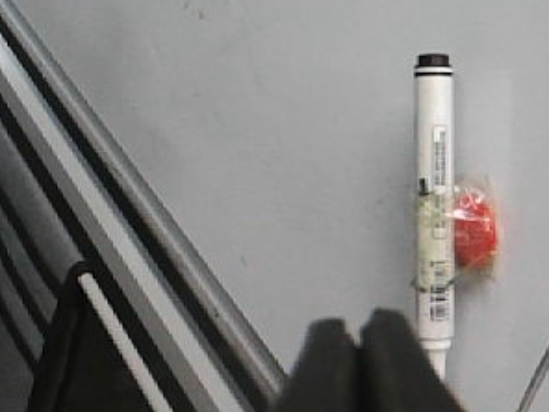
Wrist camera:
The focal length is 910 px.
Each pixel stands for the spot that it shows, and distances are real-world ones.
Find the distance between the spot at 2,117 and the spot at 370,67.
The distance separating the spot at 2,117 and the spot at 370,67 is roughly 44.9 centimetres.
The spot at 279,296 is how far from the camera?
From where the picture was taken, the spot at 279,296 is about 47.3 centimetres away.
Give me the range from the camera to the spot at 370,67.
The camera is separated from the spot at 370,67 by 40.4 centimetres.
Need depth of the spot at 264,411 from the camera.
From where the picture was taken, the spot at 264,411 is about 49.1 centimetres away.
